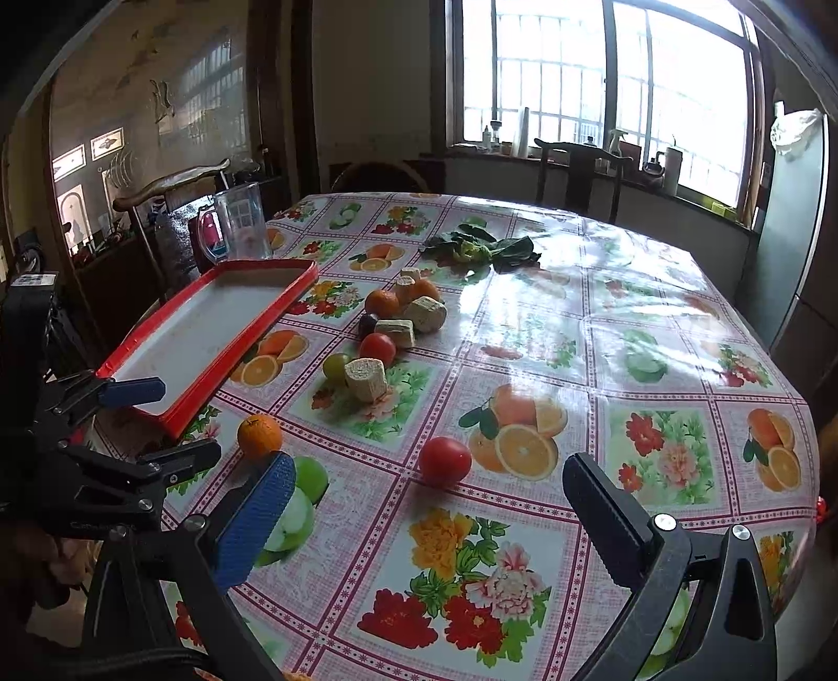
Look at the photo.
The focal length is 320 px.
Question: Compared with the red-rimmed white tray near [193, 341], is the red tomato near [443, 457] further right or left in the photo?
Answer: Right

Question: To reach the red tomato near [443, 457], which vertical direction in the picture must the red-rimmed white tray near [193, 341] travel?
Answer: Down

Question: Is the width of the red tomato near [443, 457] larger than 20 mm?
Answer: Yes

